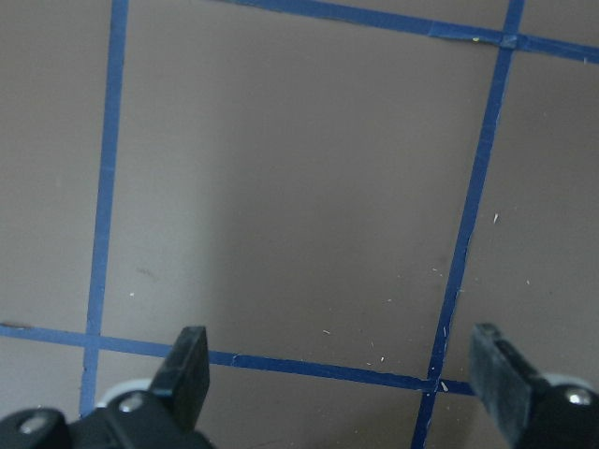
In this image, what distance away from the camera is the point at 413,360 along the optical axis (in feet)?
1.01

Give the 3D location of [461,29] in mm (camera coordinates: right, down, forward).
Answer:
(97, -122, 275)

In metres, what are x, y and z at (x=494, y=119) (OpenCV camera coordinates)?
(0.122, -0.068, 0.284)

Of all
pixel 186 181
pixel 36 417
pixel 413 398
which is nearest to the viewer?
pixel 36 417

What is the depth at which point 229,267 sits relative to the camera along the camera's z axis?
0.29 metres

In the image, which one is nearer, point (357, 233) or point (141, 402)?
point (141, 402)

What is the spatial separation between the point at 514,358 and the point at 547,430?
0.04 metres

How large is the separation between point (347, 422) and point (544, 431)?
0.851ft

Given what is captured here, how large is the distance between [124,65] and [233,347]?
199 millimetres

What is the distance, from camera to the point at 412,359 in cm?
30.8

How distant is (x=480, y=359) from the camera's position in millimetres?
133

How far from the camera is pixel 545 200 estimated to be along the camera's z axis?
293mm

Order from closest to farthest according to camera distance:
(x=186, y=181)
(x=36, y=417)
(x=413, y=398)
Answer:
(x=36, y=417)
(x=186, y=181)
(x=413, y=398)

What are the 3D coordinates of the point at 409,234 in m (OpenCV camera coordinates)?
(0.069, 0.007, 0.294)

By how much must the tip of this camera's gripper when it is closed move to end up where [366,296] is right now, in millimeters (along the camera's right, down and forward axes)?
(29, 11, 141)

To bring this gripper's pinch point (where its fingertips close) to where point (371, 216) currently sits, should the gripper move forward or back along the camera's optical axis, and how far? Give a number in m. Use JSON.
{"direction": "forward", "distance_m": 0.133}

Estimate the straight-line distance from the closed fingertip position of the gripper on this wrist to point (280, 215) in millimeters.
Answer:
142

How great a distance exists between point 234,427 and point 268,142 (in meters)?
0.20

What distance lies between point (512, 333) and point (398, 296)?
0.283ft

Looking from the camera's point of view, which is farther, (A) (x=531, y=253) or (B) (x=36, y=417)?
(A) (x=531, y=253)

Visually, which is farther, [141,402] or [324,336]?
[324,336]

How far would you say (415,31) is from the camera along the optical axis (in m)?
0.27

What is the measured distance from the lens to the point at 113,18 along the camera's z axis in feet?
0.88

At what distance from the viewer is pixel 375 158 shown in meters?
0.29

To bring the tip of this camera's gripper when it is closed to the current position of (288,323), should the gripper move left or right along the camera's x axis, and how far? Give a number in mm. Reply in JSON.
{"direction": "left", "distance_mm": 24}

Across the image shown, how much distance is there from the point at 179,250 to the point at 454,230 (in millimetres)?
185

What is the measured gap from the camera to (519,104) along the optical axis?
0.928ft
